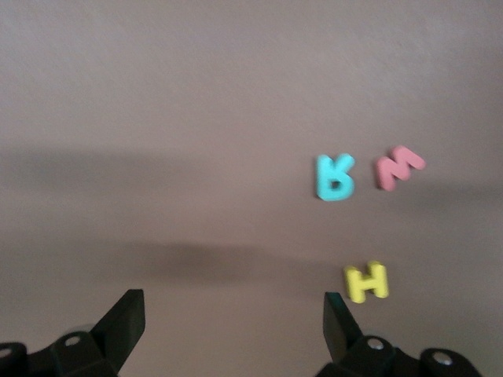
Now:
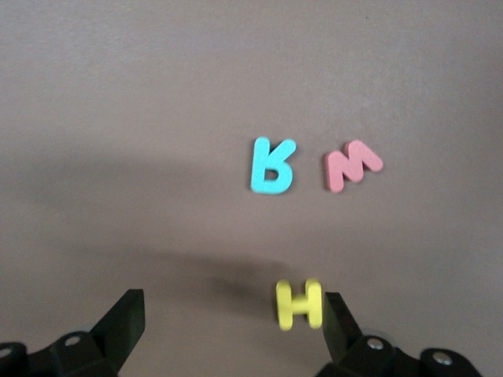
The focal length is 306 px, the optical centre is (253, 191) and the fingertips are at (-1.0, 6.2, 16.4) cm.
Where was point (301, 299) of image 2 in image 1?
[367, 277]
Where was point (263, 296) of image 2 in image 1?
[335, 278]
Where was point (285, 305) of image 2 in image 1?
[354, 283]
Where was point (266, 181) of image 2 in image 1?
[332, 191]
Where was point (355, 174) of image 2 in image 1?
[402, 173]
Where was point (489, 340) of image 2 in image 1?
out of view
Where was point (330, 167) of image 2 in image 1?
[381, 171]
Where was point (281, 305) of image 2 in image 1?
[351, 283]
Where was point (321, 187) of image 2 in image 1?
[374, 187]
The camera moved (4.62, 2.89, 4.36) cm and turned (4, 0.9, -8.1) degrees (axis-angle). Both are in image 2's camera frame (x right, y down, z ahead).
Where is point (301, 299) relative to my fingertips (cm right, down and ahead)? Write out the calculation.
In image 1: (367, 277)
Lens distortion: small
Corrected for the turn = (367, 277) rotated by (-4, -0.9, 8.1) degrees = (349, 315)
Disparity in x = 349 - 301 = 48 px
Pixels from centre = 349 - 253 = 96 px
Depth = (focal length * move right - pixels from centre * move ahead) / disparity = (306 * 4.62 - 96 * 4.36) / 48 = (1413.72 - 418.56) / 48 = 995.16 / 48 = 20.7 cm
Right of the camera = (x - centre x) * depth / focal length = (301 - 253) * 20.7 / 306 = 3.2 cm
Down from the camera = (y - centre y) * depth / focal length = (299 - 191) * 20.7 / 306 = 7.3 cm
Offset = (right, down, depth) - fingertips = (3.2, 7.3, 20.7) - (-1.0, 6.2, 16.4) = (4.2, 1.1, 4.3) cm
Between the fingers? no
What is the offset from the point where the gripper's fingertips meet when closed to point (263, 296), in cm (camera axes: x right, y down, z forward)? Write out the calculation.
In image 1: (335, 278)
Lens distortion: small
Corrected for the turn = (335, 278) rotated by (-4, -0.9, 8.1) degrees = (317, 312)
Disparity in x = 317 - 263 = 54 px
Pixels from centre = 317 - 253 = 64 px
Depth = (focal length * move right - pixels from centre * move ahead) / disparity = (306 * 4.62 - 64 * 4.36) / 54 = (1413.72 - 279.04) / 54 = 1134.68 / 54 = 21.0 cm
Right of the camera = (x - centre x) * depth / focal length = (263 - 253) * 21.0 / 306 = 0.7 cm
Down from the camera = (y - centre y) * depth / focal length = (296 - 191) * 21.0 / 306 = 7.2 cm
Offset = (right, down, depth) - fingertips = (0.7, 7.2, 21.0) - (-1.0, 6.2, 16.4) = (1.7, 1.0, 4.6) cm
Between the fingers? no
